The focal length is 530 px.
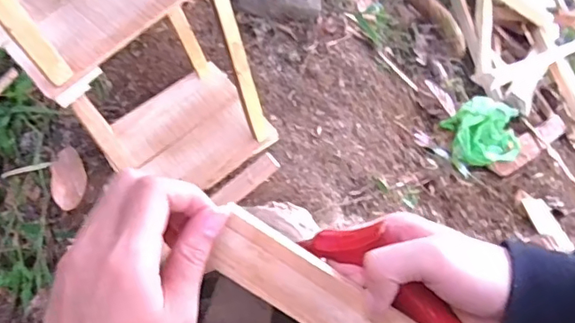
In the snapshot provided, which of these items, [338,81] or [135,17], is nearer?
[135,17]

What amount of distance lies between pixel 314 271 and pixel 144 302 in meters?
0.098

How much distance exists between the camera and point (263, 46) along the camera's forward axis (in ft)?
3.418

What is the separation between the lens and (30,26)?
1.621 feet

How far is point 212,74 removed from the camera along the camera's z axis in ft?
3.116

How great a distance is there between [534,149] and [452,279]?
0.997 metres

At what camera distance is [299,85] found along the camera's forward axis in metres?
0.996

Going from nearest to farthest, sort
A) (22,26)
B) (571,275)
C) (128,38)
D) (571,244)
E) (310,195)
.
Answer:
1. (571,275)
2. (22,26)
3. (128,38)
4. (310,195)
5. (571,244)

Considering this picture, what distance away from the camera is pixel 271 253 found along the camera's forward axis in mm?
302

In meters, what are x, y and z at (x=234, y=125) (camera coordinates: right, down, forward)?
(-0.087, -0.058, 0.886)

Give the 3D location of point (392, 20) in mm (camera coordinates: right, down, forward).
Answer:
(235, -313, 1207)

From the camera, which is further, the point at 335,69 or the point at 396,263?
the point at 335,69

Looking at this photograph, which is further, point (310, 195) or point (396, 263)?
point (310, 195)

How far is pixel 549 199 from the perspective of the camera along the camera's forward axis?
1.068 meters

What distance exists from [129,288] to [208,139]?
645 mm

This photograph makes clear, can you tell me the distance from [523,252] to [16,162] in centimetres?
88.6

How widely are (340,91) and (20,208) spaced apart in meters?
0.598

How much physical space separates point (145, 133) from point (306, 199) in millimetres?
295

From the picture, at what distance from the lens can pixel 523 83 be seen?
130.1cm

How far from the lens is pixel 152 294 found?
254 mm

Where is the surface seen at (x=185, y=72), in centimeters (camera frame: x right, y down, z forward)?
(-18.5, -16.2, 98.5)

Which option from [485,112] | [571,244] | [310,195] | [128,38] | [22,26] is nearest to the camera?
[22,26]

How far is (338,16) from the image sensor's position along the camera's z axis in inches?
44.01
